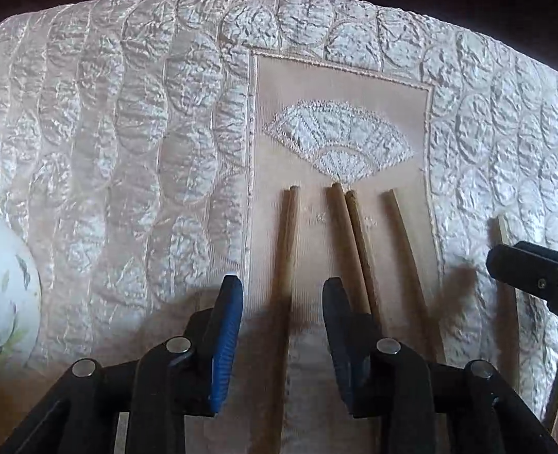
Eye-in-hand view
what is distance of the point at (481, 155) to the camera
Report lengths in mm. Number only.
166

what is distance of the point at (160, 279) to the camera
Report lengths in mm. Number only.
136

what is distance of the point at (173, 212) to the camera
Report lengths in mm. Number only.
146

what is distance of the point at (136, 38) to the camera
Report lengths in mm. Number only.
139

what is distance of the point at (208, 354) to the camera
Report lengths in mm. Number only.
81

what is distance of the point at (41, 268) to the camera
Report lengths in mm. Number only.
132

